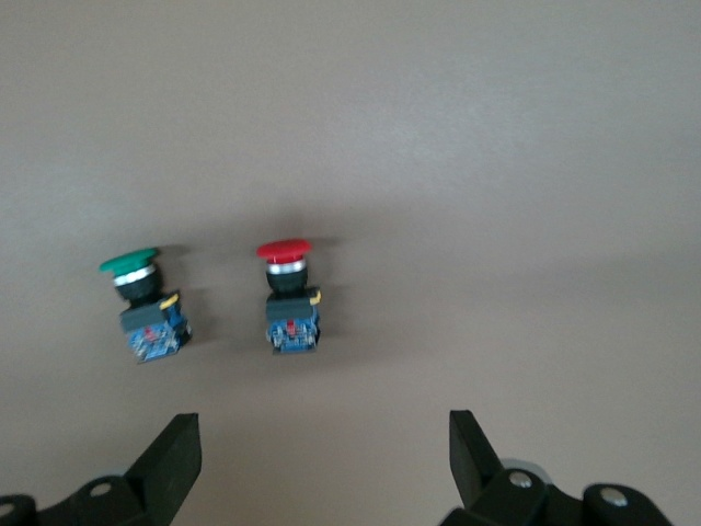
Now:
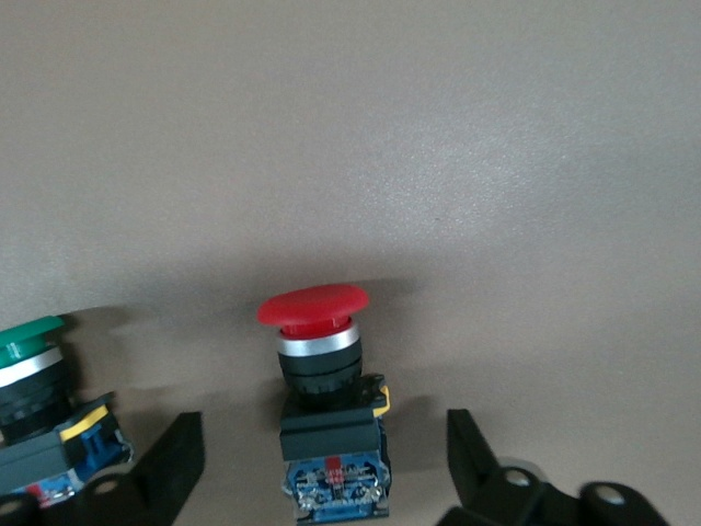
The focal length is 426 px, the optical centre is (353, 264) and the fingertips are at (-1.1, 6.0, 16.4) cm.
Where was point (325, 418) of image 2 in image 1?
[287, 301]
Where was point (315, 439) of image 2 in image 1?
[282, 312]
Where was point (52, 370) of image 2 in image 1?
[152, 275]
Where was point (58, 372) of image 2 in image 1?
[154, 276]
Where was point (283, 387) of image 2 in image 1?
[268, 290]
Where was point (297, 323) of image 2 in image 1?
[275, 258]
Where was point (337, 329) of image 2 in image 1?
[295, 261]
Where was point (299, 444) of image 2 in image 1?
[274, 314]
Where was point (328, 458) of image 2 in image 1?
[288, 321]
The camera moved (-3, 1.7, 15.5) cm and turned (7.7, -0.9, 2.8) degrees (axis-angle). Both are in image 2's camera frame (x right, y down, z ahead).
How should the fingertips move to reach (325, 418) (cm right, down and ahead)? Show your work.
Same point in image 1: (287, 301)
Lens distortion: small
With the camera's turn undone = (287, 301) rotated by (-7.7, 0.9, -2.8) degrees = (296, 363)
Shift in y = 363 - 418 = -55 px
Pixels from centre = 363 - 264 = 99 px
Depth = (focal length * move down - pixels from centre * move ahead) / shift = (426 * 1.7 - 99 * 15.5) / (-55) = (724.2 - 1534.5) / (-55) = -810.3 / (-55) = 14.7 cm
Right of the camera = (x - centre x) * depth / focal length = (325 - 353) * 14.7 / 426 = -1.0 cm
Down from the camera = (y - centre y) * depth / focal length = (418 - 264) * 14.7 / 426 = 5.3 cm
Offset = (right, down, depth) - fingertips = (-1.0, 5.3, 14.7) - (-1.1, 6.0, 16.4) = (0.1, -0.7, -1.7) cm
Between the fingers? yes
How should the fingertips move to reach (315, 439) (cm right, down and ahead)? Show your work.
Same point in image 1: (282, 312)
Lens distortion: small
With the camera's turn undone = (282, 312) rotated by (-7.7, 0.9, -2.8) degrees = (291, 374)
Shift in y = 374 - 439 = -65 px
Pixels from centre = 374 - 264 = 110 px
Depth = (focal length * move down - pixels from centre * move ahead) / shift = (426 * 1.7 - 110 * 15.5) / (-65) = (724.2 - 1705) / (-65) = -980.8 / (-65) = 15.1 cm
Right of the camera = (x - centre x) * depth / focal length = (315 - 353) * 15.1 / 426 = -1.3 cm
Down from the camera = (y - centre y) * depth / focal length = (439 - 264) * 15.1 / 426 = 6.2 cm
Offset = (right, down, depth) - fingertips = (-1.3, 6.2, 15.1) - (-1.1, 6.0, 16.4) = (-0.2, 0.2, -1.3) cm
Between the fingers? yes
